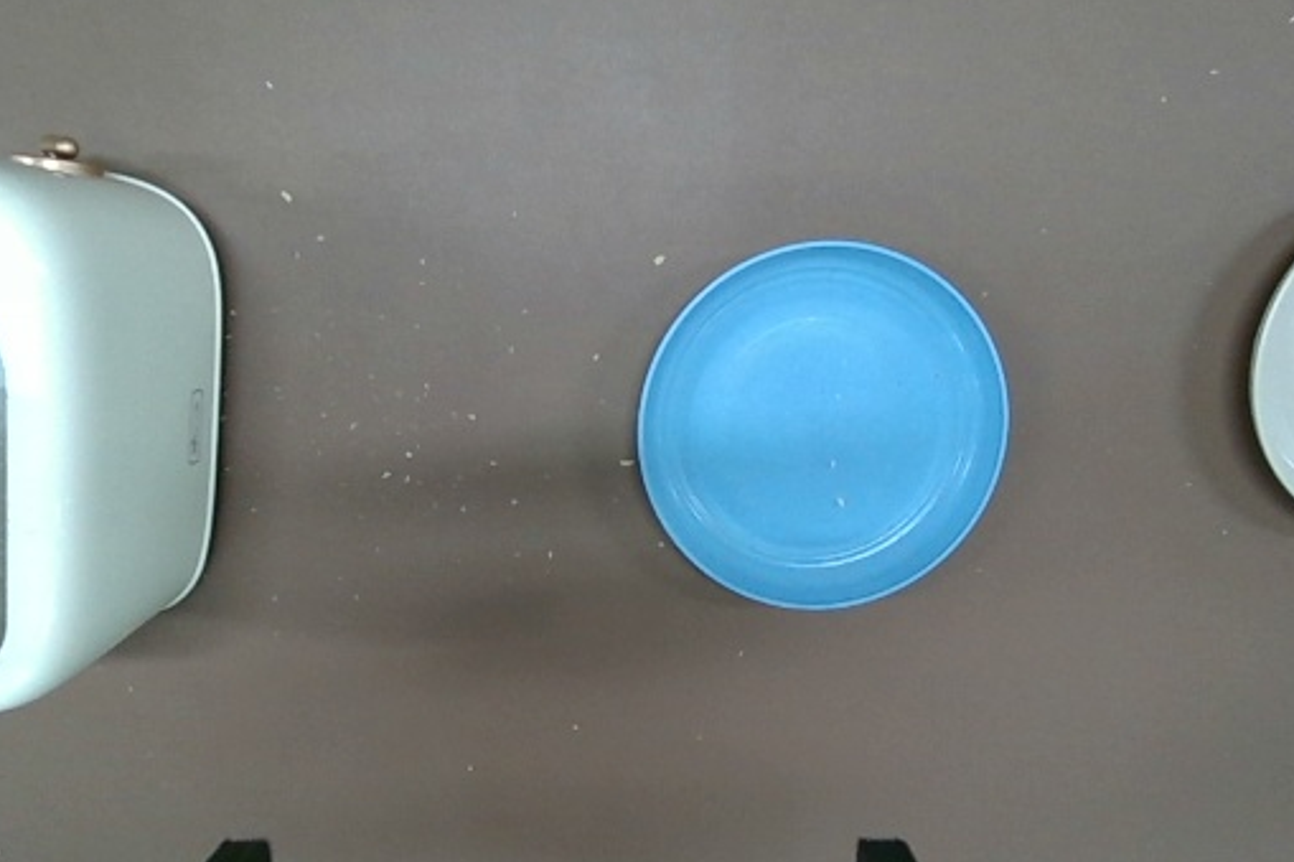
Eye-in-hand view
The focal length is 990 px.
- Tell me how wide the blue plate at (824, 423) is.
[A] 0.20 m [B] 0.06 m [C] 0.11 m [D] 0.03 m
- [A]
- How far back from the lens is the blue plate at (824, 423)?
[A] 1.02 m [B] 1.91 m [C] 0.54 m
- [C]
